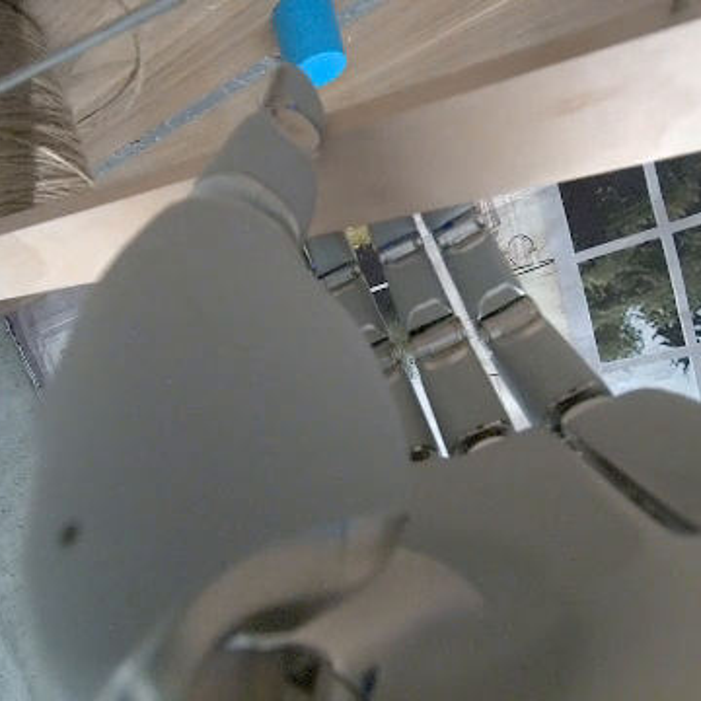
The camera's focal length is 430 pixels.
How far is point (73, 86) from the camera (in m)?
0.27
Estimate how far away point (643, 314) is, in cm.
47.8
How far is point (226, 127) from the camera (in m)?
0.40
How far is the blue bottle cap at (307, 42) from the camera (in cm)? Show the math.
Actual size ≈ 3.9 cm
Endpoints: (278, 48), (340, 36)
Size in the image = √((340 - 278)² + (48 - 36)²) = 63 px
Depth = focal length × actual size / size in the image = 430 × 3.9 / 63 = 26.6 cm
